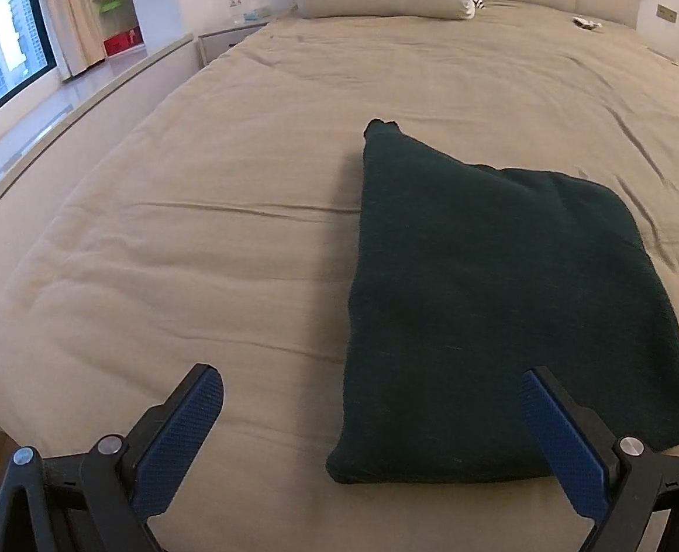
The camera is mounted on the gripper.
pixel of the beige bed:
(x=204, y=214)
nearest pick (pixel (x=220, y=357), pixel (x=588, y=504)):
pixel (x=588, y=504)
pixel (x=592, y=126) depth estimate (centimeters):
46.2
